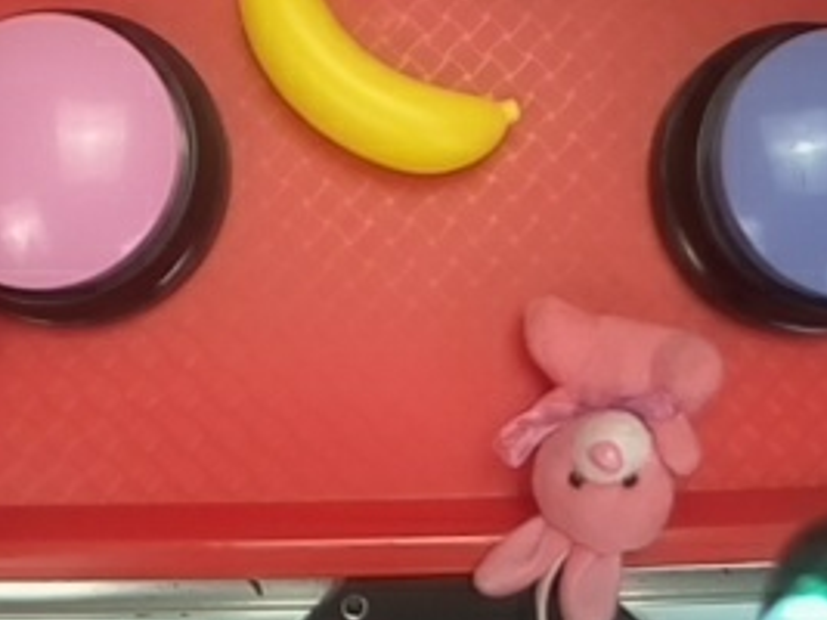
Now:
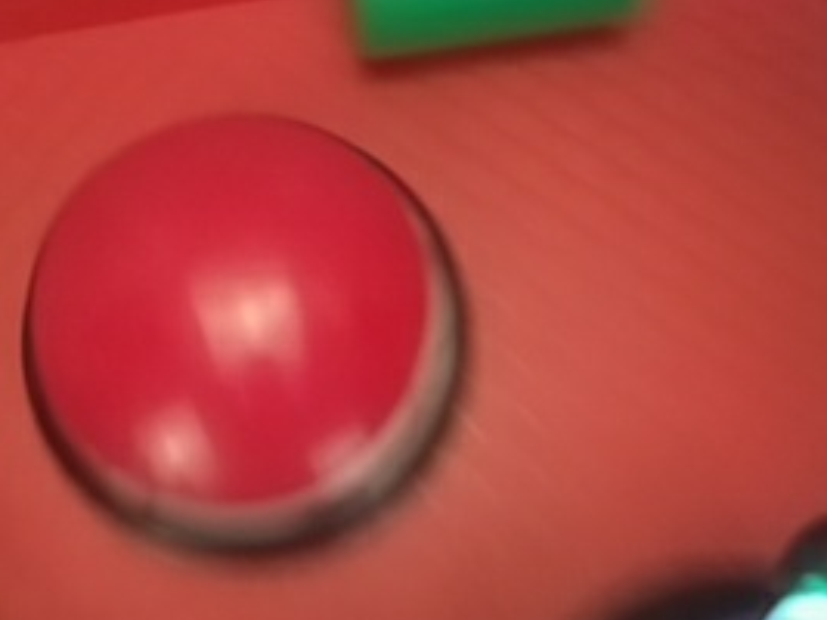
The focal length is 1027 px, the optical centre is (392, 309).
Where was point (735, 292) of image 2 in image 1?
out of view
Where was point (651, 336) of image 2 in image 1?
out of view
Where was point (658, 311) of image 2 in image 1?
out of view
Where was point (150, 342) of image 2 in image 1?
out of view
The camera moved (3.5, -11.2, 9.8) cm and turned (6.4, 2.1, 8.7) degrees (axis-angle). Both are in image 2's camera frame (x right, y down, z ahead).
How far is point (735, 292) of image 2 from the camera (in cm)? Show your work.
Same point in image 1: out of view, so can't triangulate
Estimated depth ≈ 21.6 cm
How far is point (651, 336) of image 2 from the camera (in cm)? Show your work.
Same point in image 1: out of view, so can't triangulate
Estimated depth ≈ 21.3 cm
